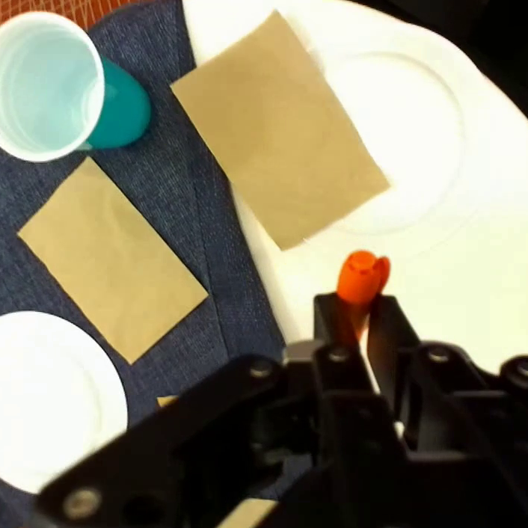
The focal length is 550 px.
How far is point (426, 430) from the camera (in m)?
0.119
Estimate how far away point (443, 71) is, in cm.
41.1
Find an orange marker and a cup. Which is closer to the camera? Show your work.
Orange marker: pixel (365, 271), depth ≈ 15.5 cm
Cup: pixel (62, 103), depth ≈ 45.3 cm
Compare the depths: 15.5 < 45.3
Answer: orange marker
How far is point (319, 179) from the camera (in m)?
0.440
